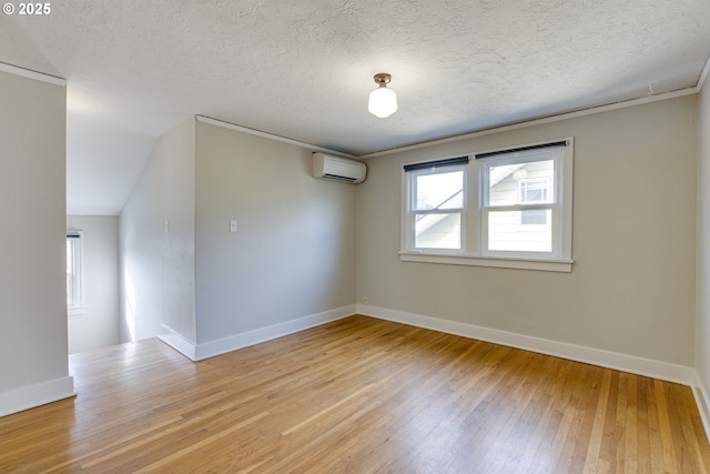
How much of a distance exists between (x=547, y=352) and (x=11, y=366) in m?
4.27

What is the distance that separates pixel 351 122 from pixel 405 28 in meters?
1.54

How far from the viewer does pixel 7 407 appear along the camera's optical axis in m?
2.05

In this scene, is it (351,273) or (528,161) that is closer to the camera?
(528,161)

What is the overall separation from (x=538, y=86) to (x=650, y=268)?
5.81 ft

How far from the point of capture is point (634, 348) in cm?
273

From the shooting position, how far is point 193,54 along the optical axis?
2.01 meters

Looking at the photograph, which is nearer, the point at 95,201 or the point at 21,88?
the point at 21,88

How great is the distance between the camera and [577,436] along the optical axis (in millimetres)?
1895

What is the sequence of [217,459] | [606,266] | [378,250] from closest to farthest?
[217,459], [606,266], [378,250]

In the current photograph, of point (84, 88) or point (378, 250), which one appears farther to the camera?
point (378, 250)

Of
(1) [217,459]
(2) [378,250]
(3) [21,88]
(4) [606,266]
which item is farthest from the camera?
(2) [378,250]

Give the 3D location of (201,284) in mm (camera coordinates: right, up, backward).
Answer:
(-1467, -455, -3057)

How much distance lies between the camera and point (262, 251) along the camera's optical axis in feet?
11.7

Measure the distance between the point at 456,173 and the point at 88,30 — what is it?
3.44m

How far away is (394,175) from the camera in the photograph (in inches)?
171

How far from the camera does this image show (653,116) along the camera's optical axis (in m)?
2.64

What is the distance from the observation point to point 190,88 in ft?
8.07

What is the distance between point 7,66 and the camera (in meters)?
2.07

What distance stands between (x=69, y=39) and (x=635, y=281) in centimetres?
440

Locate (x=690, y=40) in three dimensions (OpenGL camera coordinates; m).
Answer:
(1.95, 1.14, -1.86)

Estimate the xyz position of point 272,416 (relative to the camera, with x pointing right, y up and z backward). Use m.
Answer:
(-0.54, -1.18, -2.09)

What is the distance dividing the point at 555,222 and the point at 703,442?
6.04ft
